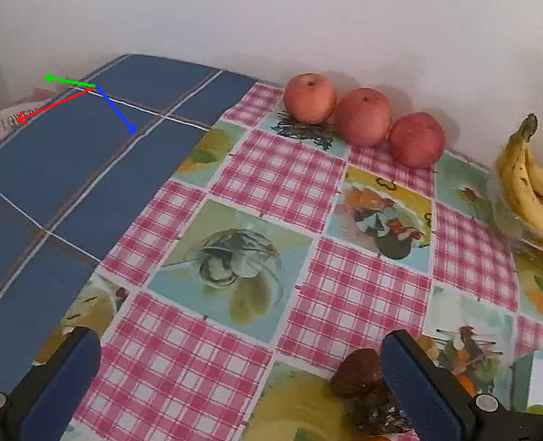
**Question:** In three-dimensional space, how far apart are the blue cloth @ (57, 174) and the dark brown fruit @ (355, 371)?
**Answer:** It comes to 37.6 cm.

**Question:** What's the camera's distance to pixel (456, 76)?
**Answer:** Around 39.9 cm.

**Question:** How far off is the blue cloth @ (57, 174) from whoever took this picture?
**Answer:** 33.9 cm from the camera.

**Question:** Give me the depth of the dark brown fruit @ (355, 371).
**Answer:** I'd estimate 22.6 cm.

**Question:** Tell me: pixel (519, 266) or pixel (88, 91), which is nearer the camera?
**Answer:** It looks like pixel (519, 266) is nearer.

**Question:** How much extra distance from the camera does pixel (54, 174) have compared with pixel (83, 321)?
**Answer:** Estimated 9.8 cm.

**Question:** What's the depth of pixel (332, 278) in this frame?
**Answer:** Around 30.2 cm.

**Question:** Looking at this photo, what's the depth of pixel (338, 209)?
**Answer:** I'd estimate 35.1 cm.

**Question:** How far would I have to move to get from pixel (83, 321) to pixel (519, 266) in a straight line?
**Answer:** Straight line: 48.4 cm.

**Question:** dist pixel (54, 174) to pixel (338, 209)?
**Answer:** I get 33.0 cm.

